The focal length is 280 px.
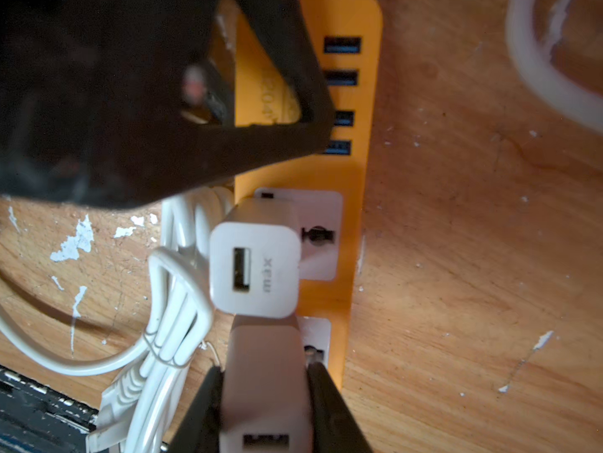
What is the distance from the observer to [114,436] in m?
0.156

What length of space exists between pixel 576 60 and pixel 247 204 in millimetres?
146

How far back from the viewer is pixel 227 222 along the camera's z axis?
8.1cm

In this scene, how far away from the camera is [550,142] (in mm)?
138

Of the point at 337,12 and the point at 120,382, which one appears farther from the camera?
the point at 120,382

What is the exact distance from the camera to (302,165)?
0.342 feet

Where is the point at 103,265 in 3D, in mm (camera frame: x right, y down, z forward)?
(-116, 21, 151)

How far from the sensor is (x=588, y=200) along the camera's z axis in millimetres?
146

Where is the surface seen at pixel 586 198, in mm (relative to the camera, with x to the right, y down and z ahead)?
(129, -12, 146)

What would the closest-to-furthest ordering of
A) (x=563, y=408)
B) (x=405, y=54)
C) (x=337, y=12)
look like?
(x=337, y=12)
(x=405, y=54)
(x=563, y=408)

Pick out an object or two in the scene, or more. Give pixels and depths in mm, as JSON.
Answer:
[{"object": "socket", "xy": [316, 338], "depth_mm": 122}, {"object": "white charger plug", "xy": [265, 392], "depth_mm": 74}]

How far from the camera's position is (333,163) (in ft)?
0.346

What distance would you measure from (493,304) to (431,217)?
5.7cm

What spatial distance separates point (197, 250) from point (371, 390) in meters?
0.132

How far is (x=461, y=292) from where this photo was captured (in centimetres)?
15.8

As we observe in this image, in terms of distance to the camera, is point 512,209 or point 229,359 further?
point 512,209

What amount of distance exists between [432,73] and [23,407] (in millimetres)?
327

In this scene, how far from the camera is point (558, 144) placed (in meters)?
0.138
